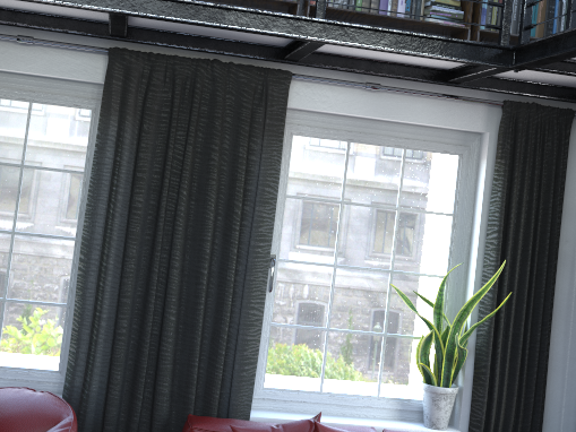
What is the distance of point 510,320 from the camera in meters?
5.35

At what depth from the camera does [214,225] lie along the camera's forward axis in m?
5.10

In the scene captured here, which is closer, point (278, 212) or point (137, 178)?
point (137, 178)

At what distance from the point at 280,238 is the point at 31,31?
1.68 meters

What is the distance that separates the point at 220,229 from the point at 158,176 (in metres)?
0.41

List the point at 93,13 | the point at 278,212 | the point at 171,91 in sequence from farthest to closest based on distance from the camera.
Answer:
the point at 278,212 → the point at 171,91 → the point at 93,13

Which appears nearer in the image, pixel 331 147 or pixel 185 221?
pixel 185 221

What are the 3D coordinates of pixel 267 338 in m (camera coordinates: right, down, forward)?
(-0.11, 0.64, 5.40)

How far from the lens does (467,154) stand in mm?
5530

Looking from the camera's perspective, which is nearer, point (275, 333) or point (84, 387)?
point (84, 387)

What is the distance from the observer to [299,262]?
541 centimetres

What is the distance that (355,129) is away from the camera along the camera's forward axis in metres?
5.43

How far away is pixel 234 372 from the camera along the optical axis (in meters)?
5.12

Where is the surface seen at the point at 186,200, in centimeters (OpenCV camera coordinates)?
(-51, -8, 506)

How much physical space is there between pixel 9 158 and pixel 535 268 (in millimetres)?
2810

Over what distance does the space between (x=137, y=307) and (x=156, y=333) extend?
16cm

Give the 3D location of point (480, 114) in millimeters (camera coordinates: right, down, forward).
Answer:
(1046, -550, 5412)

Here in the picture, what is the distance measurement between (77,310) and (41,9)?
1.49 metres

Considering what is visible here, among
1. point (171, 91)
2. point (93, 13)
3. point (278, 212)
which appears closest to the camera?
point (93, 13)

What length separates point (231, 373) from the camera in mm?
5166

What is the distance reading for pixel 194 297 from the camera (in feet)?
16.7

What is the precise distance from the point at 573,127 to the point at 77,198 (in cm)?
271

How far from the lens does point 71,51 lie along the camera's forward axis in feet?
16.5
